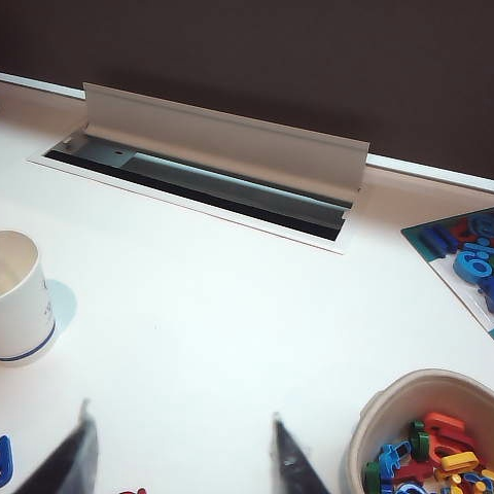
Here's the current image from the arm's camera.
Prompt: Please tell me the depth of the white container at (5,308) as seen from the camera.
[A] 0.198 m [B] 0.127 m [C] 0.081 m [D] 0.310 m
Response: D

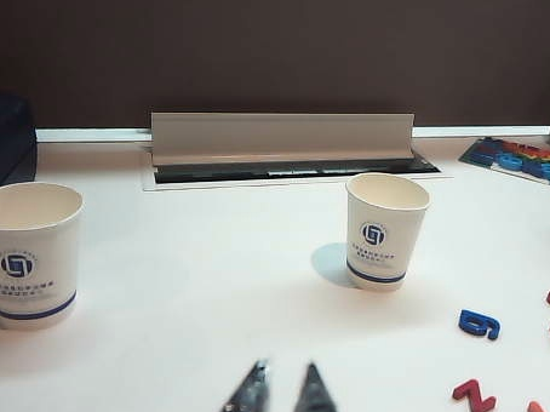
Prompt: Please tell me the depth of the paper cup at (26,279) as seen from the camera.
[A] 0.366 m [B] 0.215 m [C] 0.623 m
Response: A

